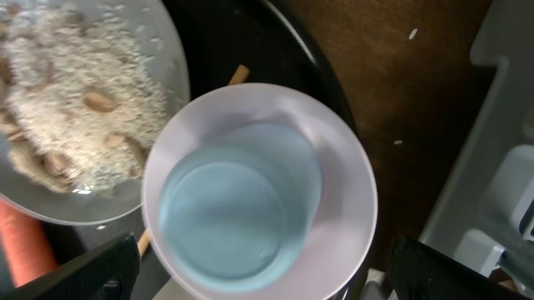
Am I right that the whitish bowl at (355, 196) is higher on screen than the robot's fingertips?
Yes
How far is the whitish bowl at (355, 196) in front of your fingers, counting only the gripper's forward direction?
Around 3.7 centimetres
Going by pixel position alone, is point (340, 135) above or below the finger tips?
Above
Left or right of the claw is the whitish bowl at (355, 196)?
Right
